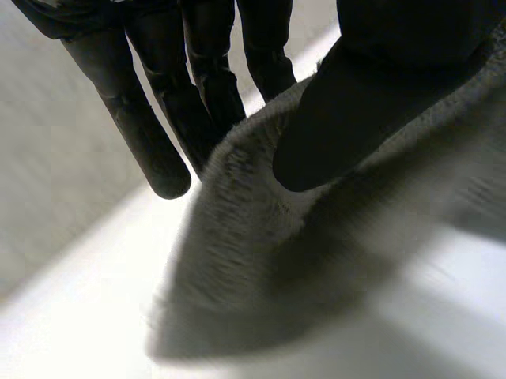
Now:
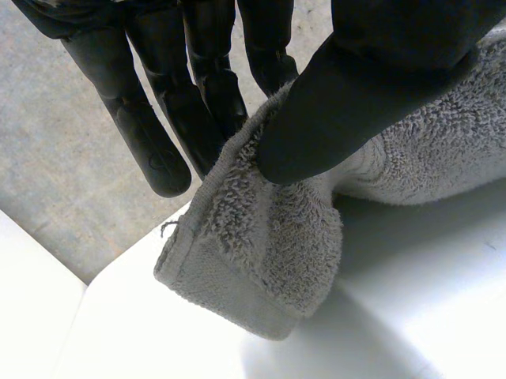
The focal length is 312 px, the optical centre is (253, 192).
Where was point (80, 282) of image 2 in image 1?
out of view
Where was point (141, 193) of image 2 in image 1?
[32, 226]
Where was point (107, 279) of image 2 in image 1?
out of view
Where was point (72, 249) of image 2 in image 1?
out of view
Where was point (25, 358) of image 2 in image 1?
out of view
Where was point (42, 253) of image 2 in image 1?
out of view
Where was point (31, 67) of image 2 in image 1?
out of view
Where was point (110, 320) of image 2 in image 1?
out of view
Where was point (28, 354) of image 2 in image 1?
out of view
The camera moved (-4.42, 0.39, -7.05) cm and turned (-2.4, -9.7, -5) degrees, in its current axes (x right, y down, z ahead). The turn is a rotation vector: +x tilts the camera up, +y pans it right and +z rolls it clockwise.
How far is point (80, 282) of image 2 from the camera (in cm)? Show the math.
In image 1: out of view, so can't triangulate
Depth ≈ 58.6 cm
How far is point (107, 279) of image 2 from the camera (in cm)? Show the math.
In image 1: out of view, so can't triangulate
Depth ≈ 54.1 cm
